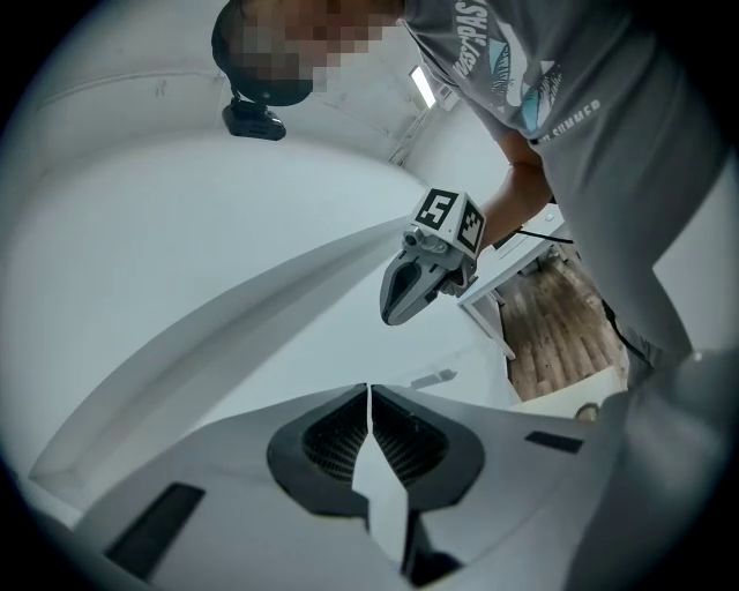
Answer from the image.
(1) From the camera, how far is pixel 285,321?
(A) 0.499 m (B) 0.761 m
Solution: A
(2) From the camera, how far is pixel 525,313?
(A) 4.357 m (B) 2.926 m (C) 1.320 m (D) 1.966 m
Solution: C
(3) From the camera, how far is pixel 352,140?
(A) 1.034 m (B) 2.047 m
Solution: B
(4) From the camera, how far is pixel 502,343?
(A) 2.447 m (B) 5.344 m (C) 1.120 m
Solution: C
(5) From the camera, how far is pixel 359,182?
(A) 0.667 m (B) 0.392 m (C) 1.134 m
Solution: C
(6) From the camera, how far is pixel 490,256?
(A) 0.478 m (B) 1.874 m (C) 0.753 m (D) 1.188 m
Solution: D
